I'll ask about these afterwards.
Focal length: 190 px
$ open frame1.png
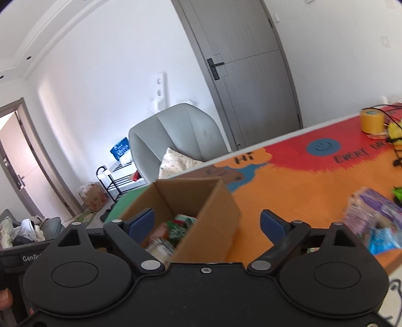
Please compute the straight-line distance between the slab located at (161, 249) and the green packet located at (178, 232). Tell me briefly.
About 4.1 centimeters, straight-line.

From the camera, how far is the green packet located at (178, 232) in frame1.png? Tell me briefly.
Somewhere near 28.9 centimeters.

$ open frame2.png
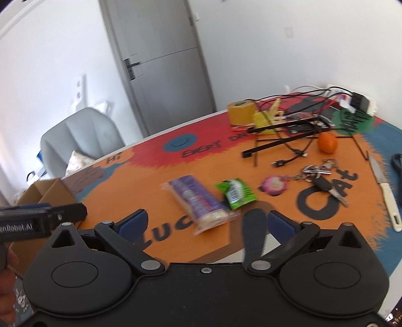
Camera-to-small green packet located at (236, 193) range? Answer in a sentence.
I'd say 25.4 centimeters.

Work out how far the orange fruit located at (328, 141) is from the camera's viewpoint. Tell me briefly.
Maybe 29.4 centimeters.

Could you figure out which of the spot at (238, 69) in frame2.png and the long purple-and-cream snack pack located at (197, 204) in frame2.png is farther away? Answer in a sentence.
The spot at (238, 69) in frame2.png is farther.

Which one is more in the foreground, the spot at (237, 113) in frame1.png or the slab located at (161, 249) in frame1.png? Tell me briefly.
The slab located at (161, 249) in frame1.png.

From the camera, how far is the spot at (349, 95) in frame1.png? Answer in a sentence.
It's about 83.8 centimeters away.

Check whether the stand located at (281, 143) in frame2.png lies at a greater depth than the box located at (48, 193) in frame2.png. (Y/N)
Y

